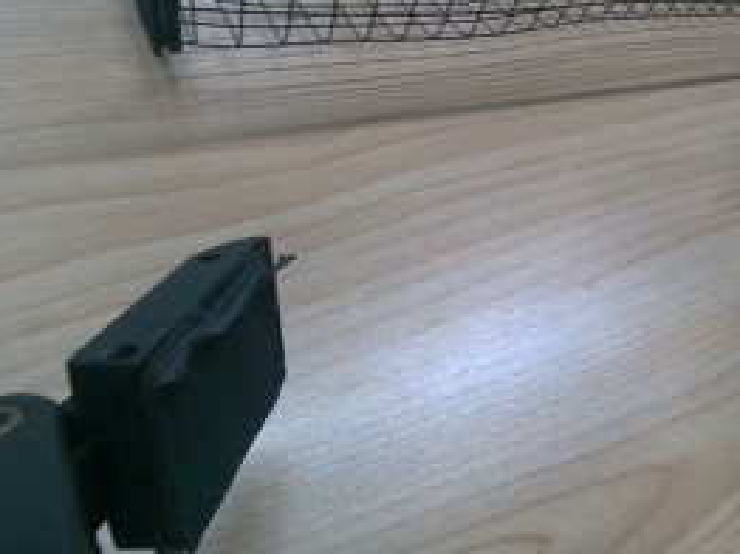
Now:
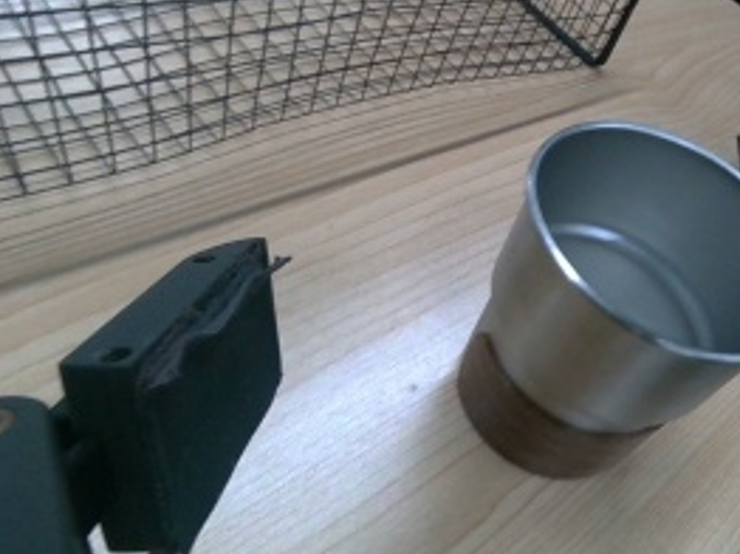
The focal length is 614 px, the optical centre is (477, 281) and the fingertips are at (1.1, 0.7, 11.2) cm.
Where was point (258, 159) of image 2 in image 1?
[575, 52]
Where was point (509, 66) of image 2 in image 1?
out of view
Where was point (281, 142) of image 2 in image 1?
[592, 42]
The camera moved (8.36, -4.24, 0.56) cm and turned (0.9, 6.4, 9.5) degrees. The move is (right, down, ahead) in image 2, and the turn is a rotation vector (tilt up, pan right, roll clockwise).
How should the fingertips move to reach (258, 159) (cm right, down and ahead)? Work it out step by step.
In image 1: (575, 52)
Lens distortion: small
Corrected for the turn = (575, 52) rotated by (-0.9, -6.4, -9.5) degrees = (468, 57)
Shift in x = 468 - 258 = 210 px
Pixels from centre = 468 - 477 = -9 px
Depth = (focal length * move right - pixels from centre * move ahead) / shift = (614 * 8.36 - (-9) * 0.56) / 210 = (5133.04 - (-5.04)) / 210 = 5138.08 / 210 = 24.5 cm
Right of the camera = (x - centre x) * depth / focal length = (258 - 477) * 24.5 / 614 = -8.7 cm
Down from the camera = (y - centre y) * depth / focal length = (159 - 281) * 24.5 / 614 = -4.9 cm
Offset = (right, down, depth) - fingertips = (-8.7, -4.9, 24.5) - (1.1, 0.7, 11.2) = (-9.8, -5.6, 13.3) cm
Is that point where the fingertips would close? no
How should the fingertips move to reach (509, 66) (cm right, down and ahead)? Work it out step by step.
In image 1: out of view, so can't triangulate
Depth by eye ~ 33.5 cm
Right of the camera = (x - centre x) * depth / focal length = (509 - 477) * 33.5 / 614 = 1.7 cm
Down from the camera = (y - centre y) * depth / focal length = (66 - 281) * 33.5 / 614 = -11.7 cm
Offset = (right, down, depth) - fingertips = (1.7, -11.7, 33.5) - (1.1, 0.7, 11.2) = (0.6, -12.4, 22.3) cm
Is that point where the fingertips would close? no
